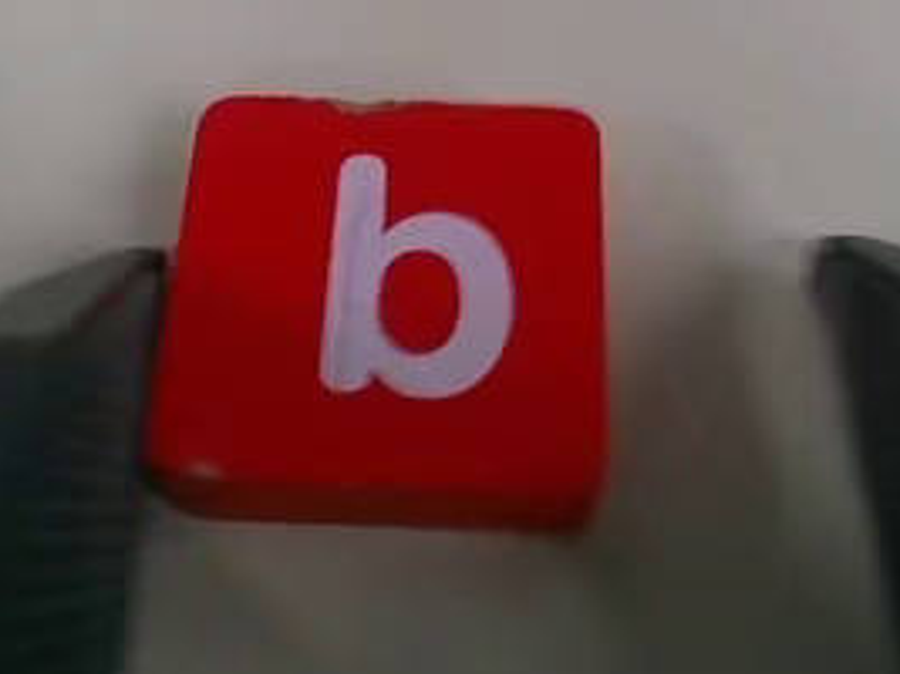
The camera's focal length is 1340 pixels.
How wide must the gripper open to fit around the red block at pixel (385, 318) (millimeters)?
32 mm

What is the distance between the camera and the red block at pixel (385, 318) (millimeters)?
98 mm

